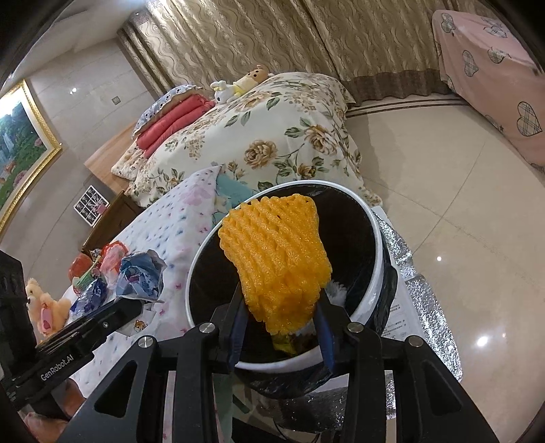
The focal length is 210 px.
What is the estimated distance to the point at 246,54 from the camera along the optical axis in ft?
4.369

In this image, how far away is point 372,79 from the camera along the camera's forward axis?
126.2 cm

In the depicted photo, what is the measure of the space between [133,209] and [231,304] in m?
1.585

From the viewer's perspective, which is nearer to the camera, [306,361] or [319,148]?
[306,361]

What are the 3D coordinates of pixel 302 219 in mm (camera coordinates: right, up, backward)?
(14, 8, -113)

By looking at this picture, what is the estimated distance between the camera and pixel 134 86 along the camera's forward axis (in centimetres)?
149.6

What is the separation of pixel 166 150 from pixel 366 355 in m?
1.294

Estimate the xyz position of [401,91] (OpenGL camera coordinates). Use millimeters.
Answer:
(1044, 1197, -1225)

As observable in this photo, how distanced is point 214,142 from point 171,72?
5.324 ft

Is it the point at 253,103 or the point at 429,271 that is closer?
the point at 429,271

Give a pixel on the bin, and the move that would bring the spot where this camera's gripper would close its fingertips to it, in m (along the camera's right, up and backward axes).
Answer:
[371,218], offset (0.076, 0.049, -0.029)

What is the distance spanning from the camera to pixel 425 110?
103.6cm

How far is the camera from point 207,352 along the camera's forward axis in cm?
6.6

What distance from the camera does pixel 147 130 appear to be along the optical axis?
3.749 feet

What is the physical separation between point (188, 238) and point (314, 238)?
202 millimetres

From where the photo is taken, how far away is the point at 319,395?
0.274m

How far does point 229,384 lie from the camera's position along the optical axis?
0.160 meters

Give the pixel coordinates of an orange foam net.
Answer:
[279,252]

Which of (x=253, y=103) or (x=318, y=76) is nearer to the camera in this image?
(x=253, y=103)
